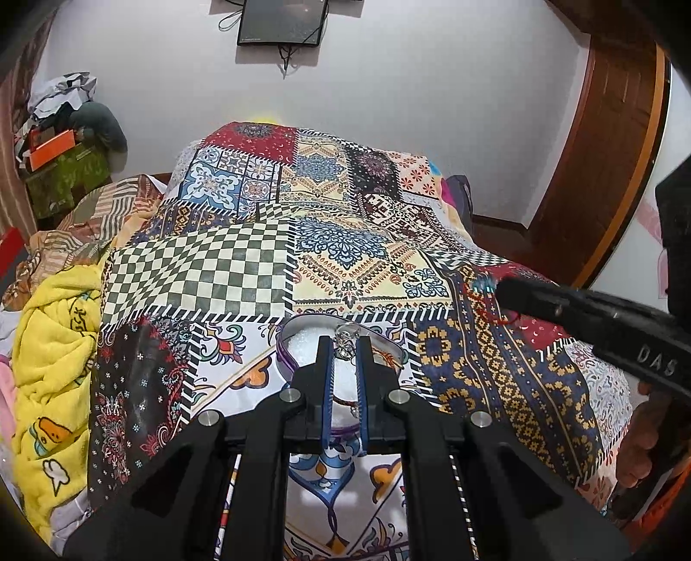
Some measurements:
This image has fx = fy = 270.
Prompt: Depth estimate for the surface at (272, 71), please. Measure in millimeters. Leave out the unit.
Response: 990

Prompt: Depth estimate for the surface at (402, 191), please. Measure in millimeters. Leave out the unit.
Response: 671

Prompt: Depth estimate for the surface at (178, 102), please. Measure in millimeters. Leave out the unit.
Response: 955

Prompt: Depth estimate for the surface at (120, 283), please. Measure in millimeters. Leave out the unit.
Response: 239

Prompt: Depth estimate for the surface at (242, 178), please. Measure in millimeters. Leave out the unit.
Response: 530

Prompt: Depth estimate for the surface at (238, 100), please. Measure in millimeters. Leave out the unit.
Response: 1059

